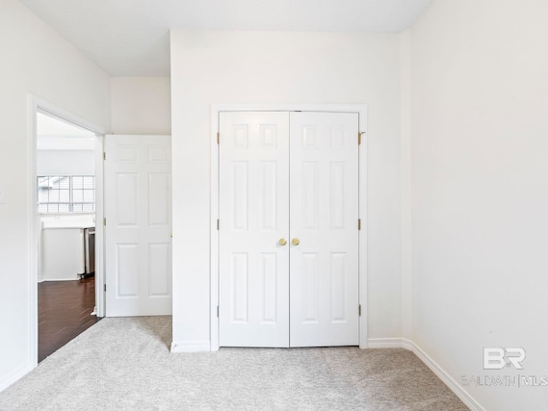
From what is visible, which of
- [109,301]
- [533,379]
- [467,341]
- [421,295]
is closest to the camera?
[533,379]

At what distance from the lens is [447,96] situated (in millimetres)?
1992

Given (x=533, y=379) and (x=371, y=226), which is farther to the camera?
(x=371, y=226)

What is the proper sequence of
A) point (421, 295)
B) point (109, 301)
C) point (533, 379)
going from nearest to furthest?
1. point (533, 379)
2. point (421, 295)
3. point (109, 301)

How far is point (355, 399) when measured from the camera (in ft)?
6.00

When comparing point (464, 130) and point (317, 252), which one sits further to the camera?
point (317, 252)

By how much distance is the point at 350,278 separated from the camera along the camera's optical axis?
8.22 feet

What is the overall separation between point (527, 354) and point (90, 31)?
3729mm

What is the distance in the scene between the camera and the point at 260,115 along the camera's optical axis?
2.46 meters

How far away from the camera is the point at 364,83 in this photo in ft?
8.19

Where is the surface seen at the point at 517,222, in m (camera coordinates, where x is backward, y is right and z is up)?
(-1.45, 1.22, -0.09)

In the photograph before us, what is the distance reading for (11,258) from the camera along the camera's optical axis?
2.01 meters

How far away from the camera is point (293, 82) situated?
2.47 meters

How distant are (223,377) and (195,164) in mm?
1661

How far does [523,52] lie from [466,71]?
39cm

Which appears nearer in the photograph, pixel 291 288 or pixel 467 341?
pixel 467 341

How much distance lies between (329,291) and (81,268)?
171 inches

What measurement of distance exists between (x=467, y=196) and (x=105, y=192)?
11.0 ft

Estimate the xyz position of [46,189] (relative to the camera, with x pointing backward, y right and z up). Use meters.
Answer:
(-6.18, -4.92, 0.35)

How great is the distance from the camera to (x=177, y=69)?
2.42 metres

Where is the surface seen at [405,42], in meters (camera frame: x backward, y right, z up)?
(-2.47, 1.13, 1.39)

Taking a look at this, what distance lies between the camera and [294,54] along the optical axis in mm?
2465

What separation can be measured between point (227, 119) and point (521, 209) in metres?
2.05
